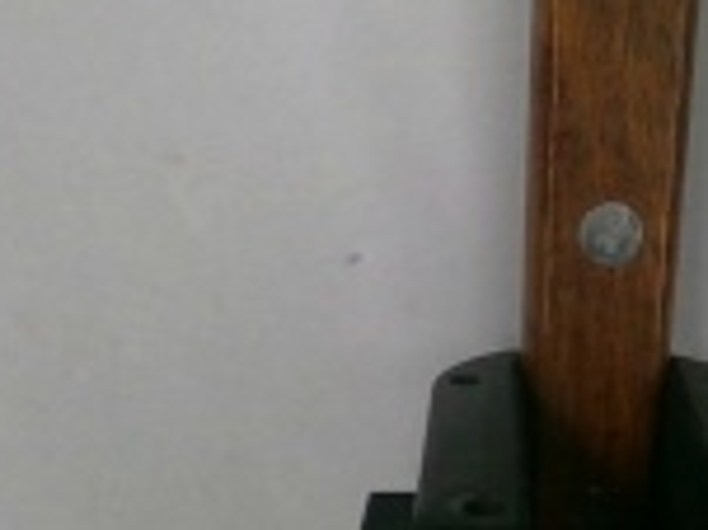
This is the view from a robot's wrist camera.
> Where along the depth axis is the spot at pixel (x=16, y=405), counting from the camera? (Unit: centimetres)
11.2 centimetres
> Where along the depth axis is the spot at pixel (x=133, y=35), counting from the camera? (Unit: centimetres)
11.0 centimetres
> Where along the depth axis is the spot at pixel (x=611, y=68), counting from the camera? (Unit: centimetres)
8.1 centimetres
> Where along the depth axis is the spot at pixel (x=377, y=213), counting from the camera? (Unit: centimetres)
10.6 centimetres
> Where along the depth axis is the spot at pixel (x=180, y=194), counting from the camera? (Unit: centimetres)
10.9 centimetres
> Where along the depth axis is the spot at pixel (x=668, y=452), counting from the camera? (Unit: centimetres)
8.4 centimetres
